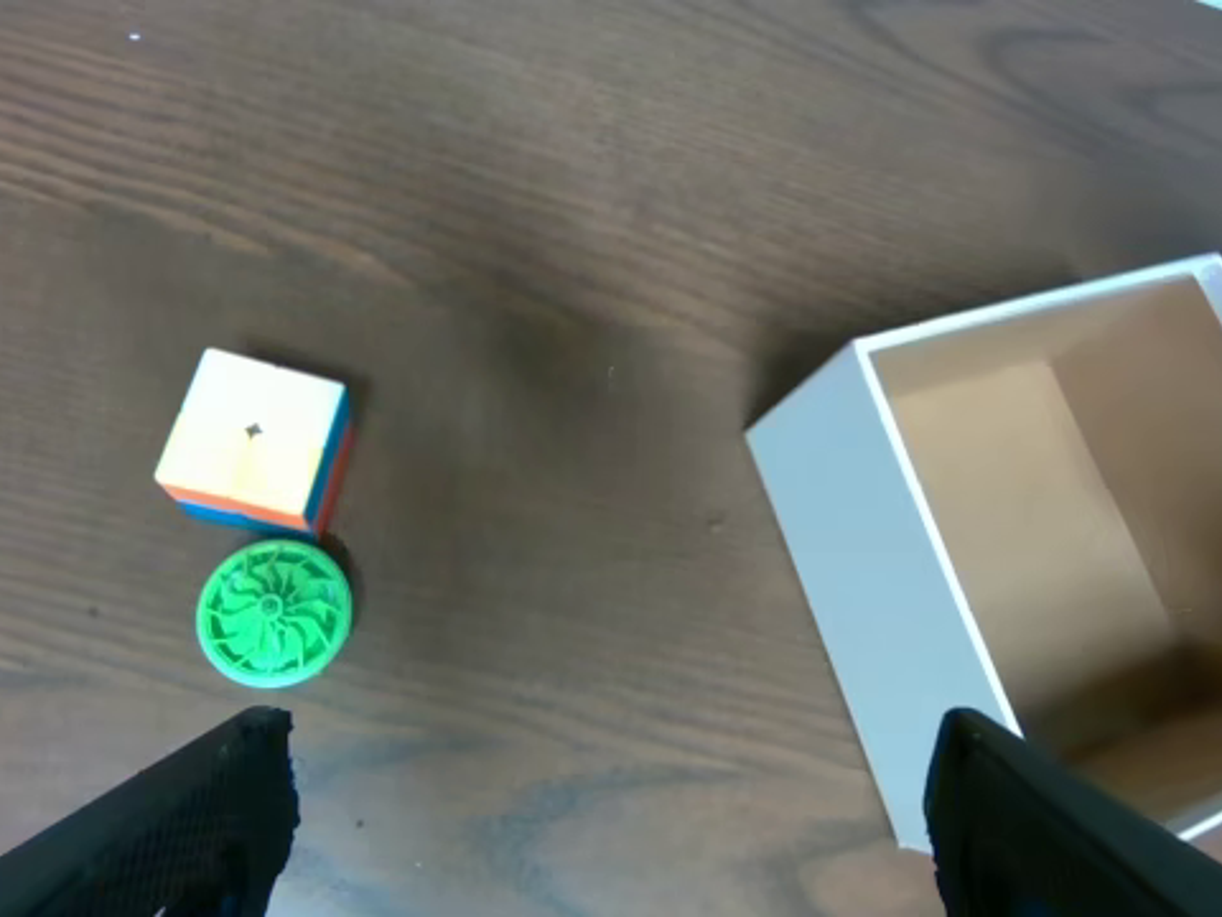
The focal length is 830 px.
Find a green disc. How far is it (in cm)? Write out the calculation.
Location: (273, 602)
Edges: (197, 613), (350, 613)
Span in pixels = 350 - 197 = 153 px
True span ~ 5.1 cm
Depth = focal length * true span / span in pixels = 830 * 5.1 / 153 = 27.7 cm
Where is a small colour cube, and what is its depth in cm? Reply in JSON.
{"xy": [250, 462], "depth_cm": 27.7}
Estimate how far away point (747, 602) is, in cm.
35.6
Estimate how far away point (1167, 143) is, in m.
0.507
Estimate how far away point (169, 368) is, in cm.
33.0
